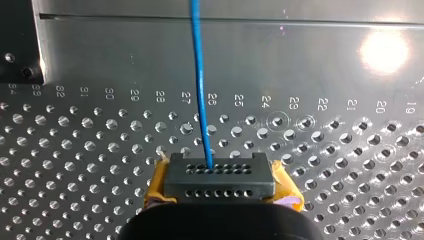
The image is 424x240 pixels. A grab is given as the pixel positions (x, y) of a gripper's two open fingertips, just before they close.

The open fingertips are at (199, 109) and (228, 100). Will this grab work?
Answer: No

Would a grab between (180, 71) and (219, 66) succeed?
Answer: Yes

